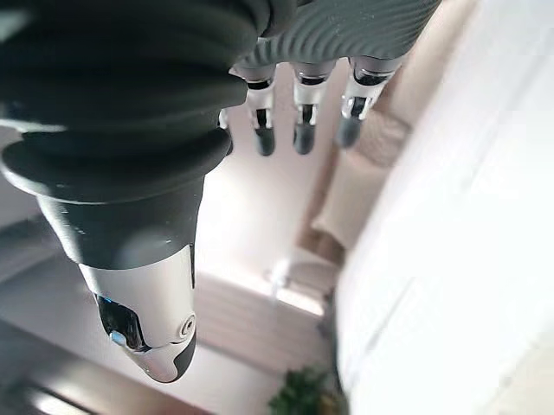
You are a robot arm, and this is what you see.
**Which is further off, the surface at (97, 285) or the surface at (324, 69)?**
The surface at (324, 69).

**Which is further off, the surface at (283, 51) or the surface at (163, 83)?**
The surface at (283, 51).

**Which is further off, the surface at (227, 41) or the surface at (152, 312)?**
The surface at (152, 312).

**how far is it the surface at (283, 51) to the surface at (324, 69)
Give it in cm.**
Approx. 7.1 centimeters.

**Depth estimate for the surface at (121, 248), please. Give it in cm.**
Approx. 6.2 centimeters.

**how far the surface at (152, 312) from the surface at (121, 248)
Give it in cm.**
Approx. 2.7 centimeters.

